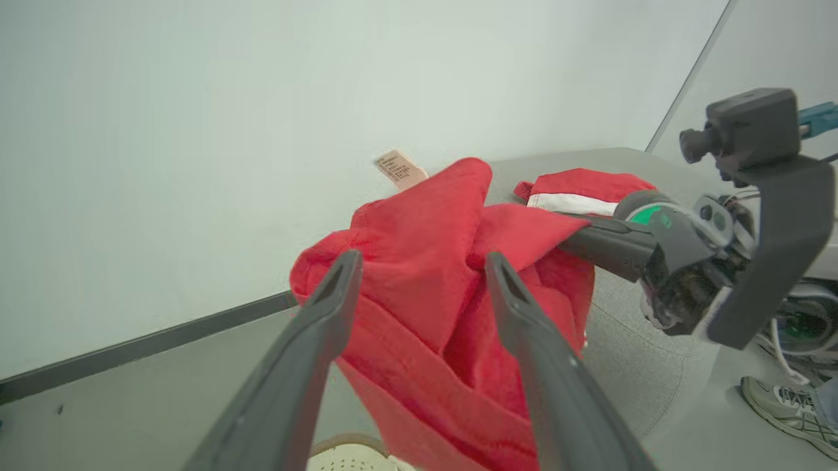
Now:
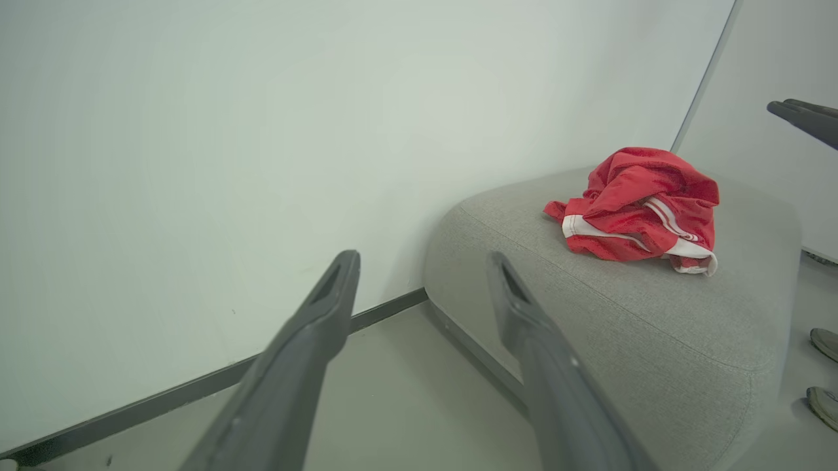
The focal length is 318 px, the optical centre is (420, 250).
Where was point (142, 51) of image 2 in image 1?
out of view
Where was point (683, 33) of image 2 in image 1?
[673, 27]
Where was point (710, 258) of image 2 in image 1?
hidden
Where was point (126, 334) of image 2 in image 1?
[77, 284]
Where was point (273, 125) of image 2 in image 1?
[240, 76]
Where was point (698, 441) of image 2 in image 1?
[628, 417]
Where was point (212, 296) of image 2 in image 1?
[170, 251]
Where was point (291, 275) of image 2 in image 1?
[256, 235]
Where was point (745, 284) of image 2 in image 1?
hidden
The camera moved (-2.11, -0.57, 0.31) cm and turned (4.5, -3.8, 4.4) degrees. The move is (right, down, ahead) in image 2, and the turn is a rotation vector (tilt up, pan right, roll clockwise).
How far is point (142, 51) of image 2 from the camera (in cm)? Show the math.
Match in image 1: out of view, so can't triangulate
Depth ≈ 32.4 cm
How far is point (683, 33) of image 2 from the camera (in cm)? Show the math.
Match in image 1: (673, 27)
Lens distortion: too large to triangulate
Depth ≈ 98.0 cm
